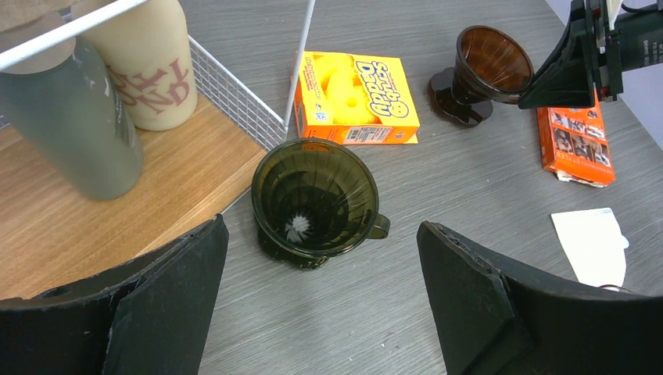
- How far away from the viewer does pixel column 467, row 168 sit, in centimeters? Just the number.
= 43.7
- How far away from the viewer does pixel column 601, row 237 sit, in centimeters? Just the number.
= 44.5
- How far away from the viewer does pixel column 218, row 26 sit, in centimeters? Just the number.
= 42.8
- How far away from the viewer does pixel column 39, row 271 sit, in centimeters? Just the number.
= 26.6
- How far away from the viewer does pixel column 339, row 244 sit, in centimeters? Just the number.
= 27.4
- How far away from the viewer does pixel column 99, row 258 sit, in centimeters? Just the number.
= 28.1
